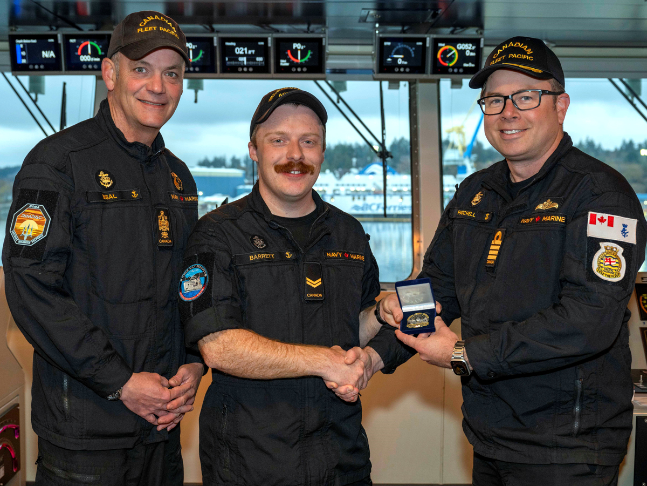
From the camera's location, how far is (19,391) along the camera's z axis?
7.66 feet

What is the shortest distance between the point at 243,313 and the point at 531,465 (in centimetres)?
96

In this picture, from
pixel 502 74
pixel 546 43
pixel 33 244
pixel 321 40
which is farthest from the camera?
pixel 546 43

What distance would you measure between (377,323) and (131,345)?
0.80 meters

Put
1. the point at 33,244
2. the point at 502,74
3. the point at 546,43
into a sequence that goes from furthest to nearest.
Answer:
1. the point at 546,43
2. the point at 502,74
3. the point at 33,244

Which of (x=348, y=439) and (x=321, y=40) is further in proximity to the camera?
(x=321, y=40)

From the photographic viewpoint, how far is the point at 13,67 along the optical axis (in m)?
3.45

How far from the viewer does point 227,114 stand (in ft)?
13.9

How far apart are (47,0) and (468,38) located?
7.99 ft

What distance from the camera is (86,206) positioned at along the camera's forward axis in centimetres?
166

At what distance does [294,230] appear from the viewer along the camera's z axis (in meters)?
1.85

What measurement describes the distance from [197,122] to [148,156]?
2520mm

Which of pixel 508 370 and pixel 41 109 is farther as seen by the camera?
pixel 41 109

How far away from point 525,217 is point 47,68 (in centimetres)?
303

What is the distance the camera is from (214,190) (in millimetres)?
4312

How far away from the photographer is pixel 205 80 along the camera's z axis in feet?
13.8

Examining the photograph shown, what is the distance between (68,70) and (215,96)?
42.2 inches

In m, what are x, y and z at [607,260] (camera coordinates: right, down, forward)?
(0.79, 0.05, 1.57)

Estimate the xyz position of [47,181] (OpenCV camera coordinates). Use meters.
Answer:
(-0.78, -0.17, 1.60)

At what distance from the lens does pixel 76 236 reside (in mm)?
1663

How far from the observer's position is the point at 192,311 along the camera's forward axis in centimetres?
166

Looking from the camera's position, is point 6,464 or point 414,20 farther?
point 414,20

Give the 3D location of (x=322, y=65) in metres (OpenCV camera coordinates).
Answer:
(-0.01, -1.08, 3.46)
